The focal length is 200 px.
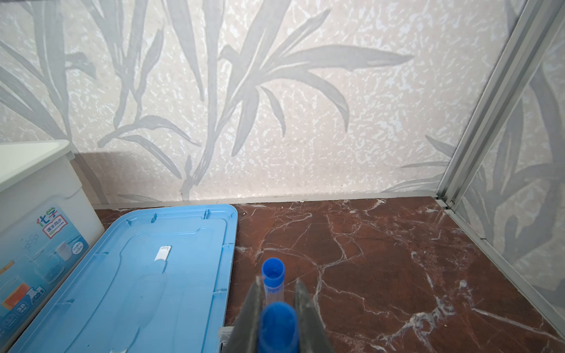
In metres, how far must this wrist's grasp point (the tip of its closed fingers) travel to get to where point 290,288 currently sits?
0.220

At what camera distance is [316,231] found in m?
0.366

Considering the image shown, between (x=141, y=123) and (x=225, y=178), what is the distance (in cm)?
19.2

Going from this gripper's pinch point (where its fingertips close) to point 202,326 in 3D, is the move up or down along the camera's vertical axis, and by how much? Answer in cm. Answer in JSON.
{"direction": "down", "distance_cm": 12.5}

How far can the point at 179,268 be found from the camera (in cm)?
31.6

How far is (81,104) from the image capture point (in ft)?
1.231

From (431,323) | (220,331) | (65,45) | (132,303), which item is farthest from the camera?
(65,45)

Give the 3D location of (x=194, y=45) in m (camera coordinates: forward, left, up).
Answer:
(0.326, 0.132, 0.204)

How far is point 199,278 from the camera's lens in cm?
30.2

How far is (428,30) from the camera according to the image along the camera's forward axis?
1.025 ft

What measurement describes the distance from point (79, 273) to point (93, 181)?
235 mm

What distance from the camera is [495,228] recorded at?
0.371 meters

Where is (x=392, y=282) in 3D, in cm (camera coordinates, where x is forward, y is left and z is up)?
(28.6, -16.8, -14.1)

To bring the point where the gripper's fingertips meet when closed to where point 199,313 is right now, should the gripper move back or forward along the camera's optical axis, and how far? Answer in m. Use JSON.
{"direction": "forward", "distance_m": 0.169}

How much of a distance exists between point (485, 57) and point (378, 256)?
354 mm

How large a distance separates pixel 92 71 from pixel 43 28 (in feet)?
0.243

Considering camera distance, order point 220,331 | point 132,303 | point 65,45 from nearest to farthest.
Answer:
point 220,331 → point 132,303 → point 65,45

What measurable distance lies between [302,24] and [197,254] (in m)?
0.386

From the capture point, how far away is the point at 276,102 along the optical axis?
14.66 inches

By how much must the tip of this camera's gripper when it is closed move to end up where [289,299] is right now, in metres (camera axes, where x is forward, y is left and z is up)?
(0.182, -0.021, -0.107)

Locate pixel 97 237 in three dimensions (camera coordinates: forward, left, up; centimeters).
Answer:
(36.3, 32.4, -10.2)

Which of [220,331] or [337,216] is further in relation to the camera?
[337,216]

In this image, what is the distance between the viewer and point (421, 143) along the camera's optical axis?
409 millimetres

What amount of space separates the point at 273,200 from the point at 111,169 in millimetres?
370

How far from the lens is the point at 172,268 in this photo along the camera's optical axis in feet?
1.042

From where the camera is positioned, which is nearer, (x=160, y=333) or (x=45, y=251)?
(x=160, y=333)

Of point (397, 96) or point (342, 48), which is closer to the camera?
point (342, 48)
